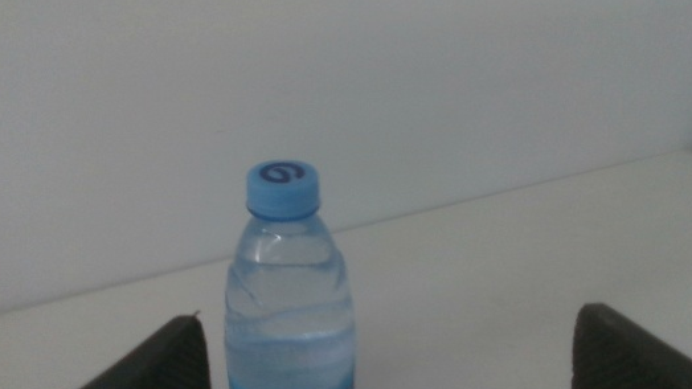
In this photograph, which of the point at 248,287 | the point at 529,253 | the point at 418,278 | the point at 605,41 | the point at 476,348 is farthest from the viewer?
the point at 605,41

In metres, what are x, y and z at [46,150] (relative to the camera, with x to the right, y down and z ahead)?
(-0.193, -0.028, 0.399)

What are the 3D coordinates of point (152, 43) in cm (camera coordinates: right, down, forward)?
(-12.4, -9.7, 39.5)

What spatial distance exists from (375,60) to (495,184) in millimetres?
201

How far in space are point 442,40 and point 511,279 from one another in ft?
0.660

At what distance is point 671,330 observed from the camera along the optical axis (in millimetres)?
416

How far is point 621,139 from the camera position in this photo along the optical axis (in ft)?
2.117

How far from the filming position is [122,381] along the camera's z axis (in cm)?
9.0

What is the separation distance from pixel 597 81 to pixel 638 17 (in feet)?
0.225

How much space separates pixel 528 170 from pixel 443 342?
26.4 cm

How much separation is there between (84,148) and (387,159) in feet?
0.778

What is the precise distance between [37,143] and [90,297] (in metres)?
0.118

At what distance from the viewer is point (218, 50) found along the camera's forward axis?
41.5cm

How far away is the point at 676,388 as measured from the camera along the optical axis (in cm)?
8.1

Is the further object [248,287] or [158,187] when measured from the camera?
[158,187]

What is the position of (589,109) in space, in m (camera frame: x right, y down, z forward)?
(0.248, -0.087, 0.601)

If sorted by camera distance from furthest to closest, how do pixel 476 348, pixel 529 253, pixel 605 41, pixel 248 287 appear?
pixel 605 41 → pixel 529 253 → pixel 476 348 → pixel 248 287

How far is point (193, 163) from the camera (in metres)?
0.446

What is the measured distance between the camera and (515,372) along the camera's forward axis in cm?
38.0

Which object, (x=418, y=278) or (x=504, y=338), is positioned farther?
(x=418, y=278)

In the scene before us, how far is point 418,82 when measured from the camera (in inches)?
19.57

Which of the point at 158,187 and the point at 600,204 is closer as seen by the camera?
the point at 158,187

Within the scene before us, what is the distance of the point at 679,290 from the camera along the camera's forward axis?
0.457 metres
